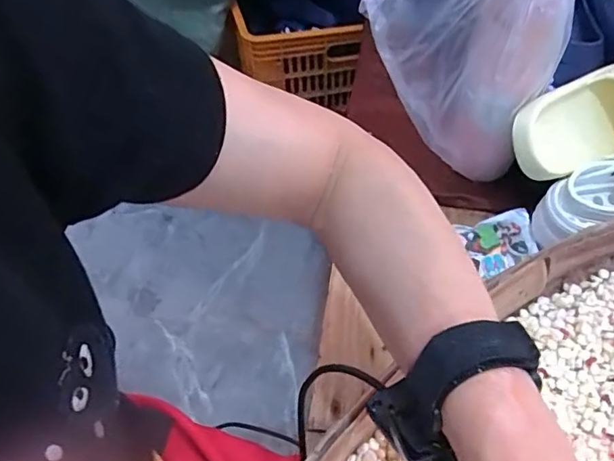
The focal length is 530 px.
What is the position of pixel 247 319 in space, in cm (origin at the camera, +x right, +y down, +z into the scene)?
(-12.3, 20.4, 122.0)

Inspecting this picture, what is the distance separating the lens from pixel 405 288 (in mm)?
235

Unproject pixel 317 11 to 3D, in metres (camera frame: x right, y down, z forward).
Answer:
(0.042, -0.537, 1.368)

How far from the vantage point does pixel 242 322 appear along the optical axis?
1.22 meters

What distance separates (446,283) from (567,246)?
9.88 inches

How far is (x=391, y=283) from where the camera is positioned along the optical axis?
0.24m

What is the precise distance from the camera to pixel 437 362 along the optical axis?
211 millimetres

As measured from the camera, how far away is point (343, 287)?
505 mm

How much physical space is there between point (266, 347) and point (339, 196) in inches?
37.34

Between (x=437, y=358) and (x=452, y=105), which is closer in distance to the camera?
(x=437, y=358)

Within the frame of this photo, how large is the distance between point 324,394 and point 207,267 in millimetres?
888

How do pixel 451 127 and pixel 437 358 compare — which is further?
pixel 451 127

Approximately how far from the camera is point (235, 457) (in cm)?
49.3

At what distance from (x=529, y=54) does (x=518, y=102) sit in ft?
0.15

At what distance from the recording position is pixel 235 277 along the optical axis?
1.27 meters

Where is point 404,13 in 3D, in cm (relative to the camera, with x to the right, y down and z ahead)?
(9.6, -20.3, 50.4)

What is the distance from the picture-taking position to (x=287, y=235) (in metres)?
1.29

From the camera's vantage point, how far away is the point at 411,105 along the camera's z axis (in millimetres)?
571

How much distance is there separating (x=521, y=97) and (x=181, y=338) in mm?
922

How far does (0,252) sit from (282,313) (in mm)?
1039
